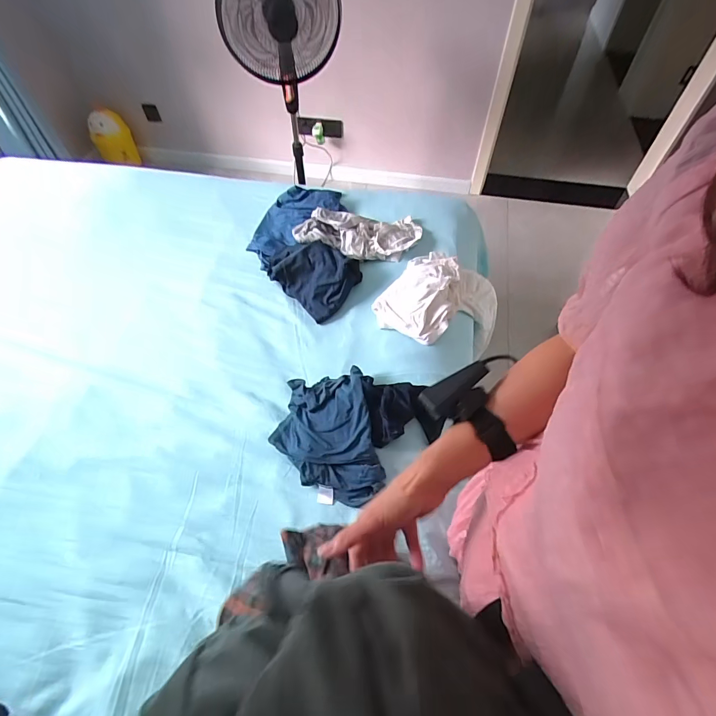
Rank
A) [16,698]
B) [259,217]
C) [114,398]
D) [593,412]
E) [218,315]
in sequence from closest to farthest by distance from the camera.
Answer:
1. [593,412]
2. [16,698]
3. [114,398]
4. [218,315]
5. [259,217]

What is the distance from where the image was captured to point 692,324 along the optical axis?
0.153 m

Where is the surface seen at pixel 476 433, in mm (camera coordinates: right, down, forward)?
(113, 72, 379)

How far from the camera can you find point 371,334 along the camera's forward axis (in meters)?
0.946

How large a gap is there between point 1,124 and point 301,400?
175.4 cm

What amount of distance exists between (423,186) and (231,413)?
1855 mm

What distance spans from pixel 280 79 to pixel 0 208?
1045mm

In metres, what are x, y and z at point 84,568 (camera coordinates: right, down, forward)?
(-0.467, 0.359, 0.677)

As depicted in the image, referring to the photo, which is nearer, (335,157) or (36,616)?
(36,616)

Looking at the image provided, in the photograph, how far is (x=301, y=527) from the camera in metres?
0.712

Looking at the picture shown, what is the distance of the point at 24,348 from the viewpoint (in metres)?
0.928

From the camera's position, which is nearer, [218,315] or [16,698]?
[16,698]

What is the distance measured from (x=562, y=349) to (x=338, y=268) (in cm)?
71.1

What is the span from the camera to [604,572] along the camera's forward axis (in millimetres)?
145

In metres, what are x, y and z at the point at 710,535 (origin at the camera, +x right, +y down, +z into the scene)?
(0.121, 0.061, 0.137)

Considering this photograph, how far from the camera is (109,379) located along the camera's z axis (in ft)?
2.909

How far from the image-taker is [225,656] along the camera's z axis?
23.3 cm

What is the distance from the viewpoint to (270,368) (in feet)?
2.965

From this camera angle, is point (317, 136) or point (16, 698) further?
point (317, 136)

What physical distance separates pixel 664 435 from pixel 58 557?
890mm

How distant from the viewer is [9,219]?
1370 mm

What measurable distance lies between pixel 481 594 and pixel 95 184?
5.369ft

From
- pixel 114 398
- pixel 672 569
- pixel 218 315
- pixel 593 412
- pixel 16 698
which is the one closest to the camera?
pixel 672 569
